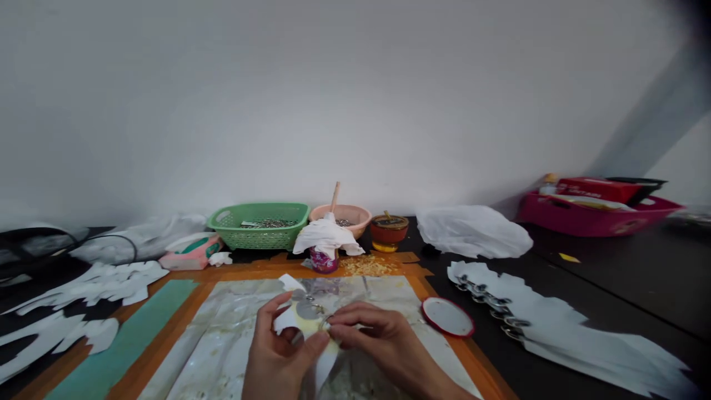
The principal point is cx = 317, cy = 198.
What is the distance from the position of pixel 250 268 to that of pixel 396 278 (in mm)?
340

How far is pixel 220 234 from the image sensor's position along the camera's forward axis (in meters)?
0.472

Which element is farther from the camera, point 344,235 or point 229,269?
point 229,269

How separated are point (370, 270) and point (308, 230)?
19.5 cm

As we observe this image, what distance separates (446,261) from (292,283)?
1.213 ft

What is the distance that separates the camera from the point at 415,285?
0.362 m

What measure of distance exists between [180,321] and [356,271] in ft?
1.155

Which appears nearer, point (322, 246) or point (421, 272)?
point (322, 246)

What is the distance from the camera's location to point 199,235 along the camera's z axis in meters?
0.472

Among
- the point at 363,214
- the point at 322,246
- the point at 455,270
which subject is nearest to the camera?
the point at 322,246

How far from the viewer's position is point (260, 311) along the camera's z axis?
22.7 centimetres

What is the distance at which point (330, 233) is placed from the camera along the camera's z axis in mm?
350

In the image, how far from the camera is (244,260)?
1.527 feet

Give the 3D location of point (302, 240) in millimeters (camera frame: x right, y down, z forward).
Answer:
(-31, 116, 366)

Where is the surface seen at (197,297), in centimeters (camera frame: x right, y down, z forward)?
(-24.1, 26.5, 35.2)

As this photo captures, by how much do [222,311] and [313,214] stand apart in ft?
1.136

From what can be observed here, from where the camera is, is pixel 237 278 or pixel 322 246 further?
pixel 237 278

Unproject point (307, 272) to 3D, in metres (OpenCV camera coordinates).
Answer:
(-0.022, 0.229, 0.407)

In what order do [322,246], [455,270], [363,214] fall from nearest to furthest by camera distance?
[322,246]
[455,270]
[363,214]

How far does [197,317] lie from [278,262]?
190 millimetres

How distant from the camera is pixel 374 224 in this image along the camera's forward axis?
43.8cm

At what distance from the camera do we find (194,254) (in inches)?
16.86

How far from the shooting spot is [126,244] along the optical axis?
17.69 inches
